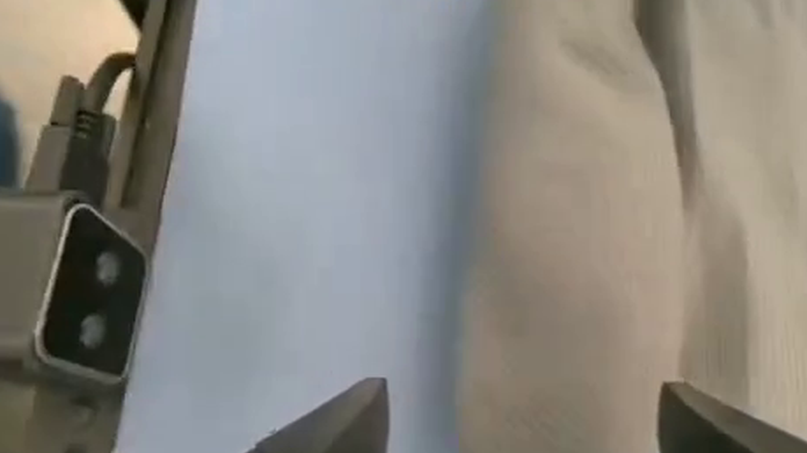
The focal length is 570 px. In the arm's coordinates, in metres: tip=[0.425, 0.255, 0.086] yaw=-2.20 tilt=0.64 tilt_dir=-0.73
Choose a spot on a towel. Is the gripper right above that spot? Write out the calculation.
Towel: pixel (572, 294)
Spot straight below the gripper: (492, 421)
Offset right in the image ≈ 0.023 m
Offset up in the image ≈ 0.036 m
Image right, in the arm's axes = (cos(yaw), sin(yaw)) = (cos(-2.20), sin(-2.20)) = (-0.589, -0.808)
Image up, in the arm's axes = (-sin(yaw), cos(yaw)) = (0.808, -0.589)
Move = offset right × image right + offset up × image up = 0.023 × (-0.589, -0.808) + 0.036 × (0.808, -0.589) = (0.016, -0.040) m
Goal = tip + move = (0.425, 0.255) + (0.016, -0.040) = (0.441, 0.215) m
Distance to move = √(0.016² + (-0.040)²) = 0.043 m
Lined up (within 0.02 m)? 0.043 ≥ 0.02, so no
